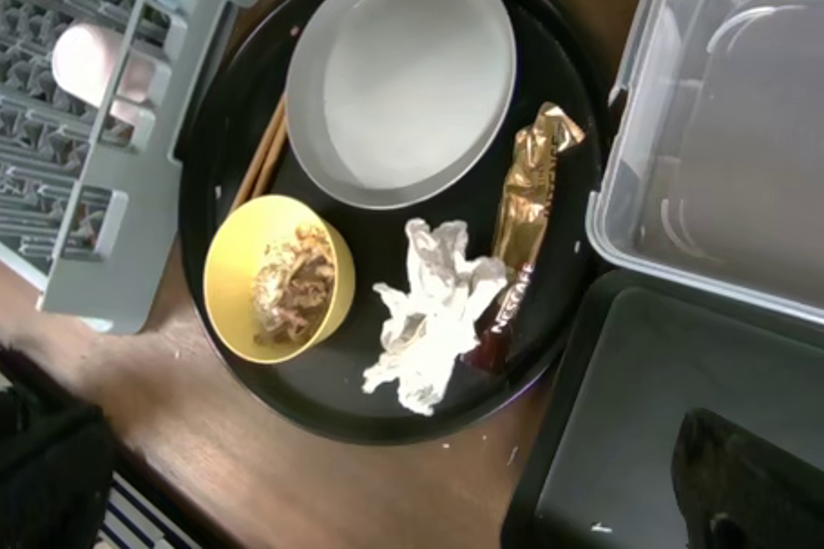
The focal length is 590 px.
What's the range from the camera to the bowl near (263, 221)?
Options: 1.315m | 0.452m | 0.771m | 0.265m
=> 0.452m
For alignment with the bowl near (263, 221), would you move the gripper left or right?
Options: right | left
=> left
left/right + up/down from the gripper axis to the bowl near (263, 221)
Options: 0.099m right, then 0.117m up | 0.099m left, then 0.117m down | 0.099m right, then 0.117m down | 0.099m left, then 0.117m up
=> 0.099m left, then 0.117m down
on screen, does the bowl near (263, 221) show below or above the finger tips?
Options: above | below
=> above
